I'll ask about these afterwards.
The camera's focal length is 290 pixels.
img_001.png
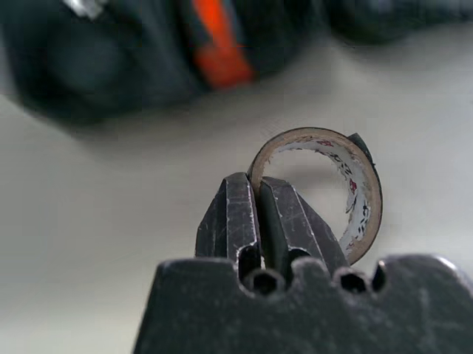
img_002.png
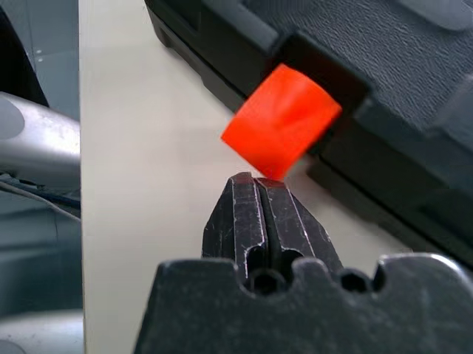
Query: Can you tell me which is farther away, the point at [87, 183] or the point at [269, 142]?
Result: the point at [87, 183]
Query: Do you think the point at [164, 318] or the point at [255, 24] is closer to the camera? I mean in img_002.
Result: the point at [164, 318]
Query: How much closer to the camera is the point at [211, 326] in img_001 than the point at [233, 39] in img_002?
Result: 62 millimetres
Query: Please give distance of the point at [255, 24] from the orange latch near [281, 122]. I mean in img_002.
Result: 39 millimetres
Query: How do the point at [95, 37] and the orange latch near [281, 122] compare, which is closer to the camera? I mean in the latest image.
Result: the orange latch near [281, 122]
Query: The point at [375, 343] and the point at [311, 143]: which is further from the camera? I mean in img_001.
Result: the point at [311, 143]
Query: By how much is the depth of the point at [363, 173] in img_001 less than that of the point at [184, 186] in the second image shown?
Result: 32 millimetres
